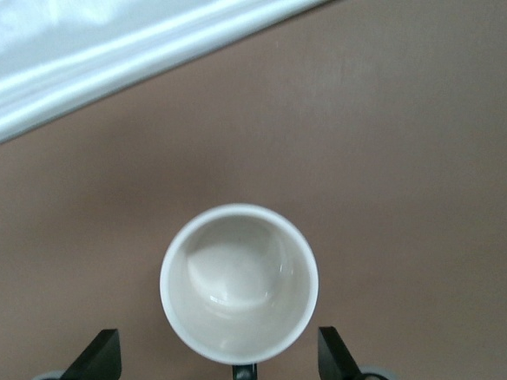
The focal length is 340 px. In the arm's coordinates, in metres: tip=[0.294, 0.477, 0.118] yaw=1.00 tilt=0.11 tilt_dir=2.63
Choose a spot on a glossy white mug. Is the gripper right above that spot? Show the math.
Glossy white mug: pixel (240, 281)
Going straight down, the gripper lands at: (228, 279)
Gap right in the image ≈ 0.009 m
Gap up in the image ≈ -0.001 m
Image right, in the arm's axes = (cos(yaw), sin(yaw)) = (cos(1.00), sin(1.00)) = (0.540, 0.841)
Image up, in the arm's axes = (-sin(yaw), cos(yaw)) = (-0.841, 0.540)
Move = gap right · image right + gap up · image up = 0.009 · (0.540, 0.841) + (-0.001) · (-0.841, 0.540) = (0.006, 0.007) m
Target = tip + move = (0.294, 0.477) + (0.006, 0.007) = (0.300, 0.484) m
Length of the move = √(0.006² + 0.007²) = 0.009 m
Lined up (within 0.02 m)? 0.009 < 0.02, so yes
